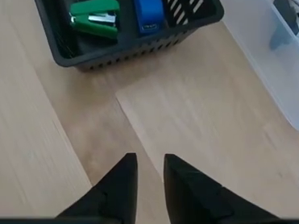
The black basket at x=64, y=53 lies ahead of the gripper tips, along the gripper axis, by 78 millimeters.
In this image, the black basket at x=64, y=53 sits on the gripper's left.
